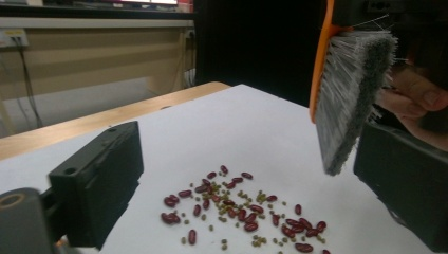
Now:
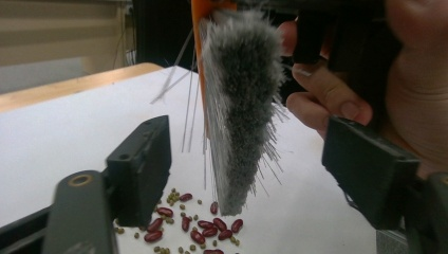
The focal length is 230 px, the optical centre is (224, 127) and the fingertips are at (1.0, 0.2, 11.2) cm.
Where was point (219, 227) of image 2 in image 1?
[305, 225]
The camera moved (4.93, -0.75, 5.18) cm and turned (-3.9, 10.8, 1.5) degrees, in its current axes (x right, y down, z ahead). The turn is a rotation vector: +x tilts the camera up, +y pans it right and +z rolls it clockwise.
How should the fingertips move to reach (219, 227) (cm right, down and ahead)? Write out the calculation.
In image 1: (305, 225)
Lens distortion: small
Corrected for the turn = (305, 225) rotated by (3.9, -10.8, -1.5) degrees = (260, 202)
Disparity in x = 260 - 219 = 41 px
Pixels from centre = 260 - 224 = 36 px
Depth = (focal length * move right - pixels from centre * move ahead) / disparity = (230 * 4.93 - 36 * 5.18) / 41 = (1133.9 - 186.48) / 41 = 947.42 / 41 = 23.1 cm
Right of the camera = (x - centre x) * depth / focal length = (219 - 224) * 23.1 / 230 = -0.5 cm
Down from the camera = (y - centre y) * depth / focal length = (227 - 127) * 23.1 / 230 = 10.0 cm
From the fingertips = (right, down, depth) - fingertips = (-0.5, 10.0, 23.1) - (1.0, 0.2, 11.2) = (-1.5, 9.8, 11.9) cm
Is that point where the fingertips would close? no
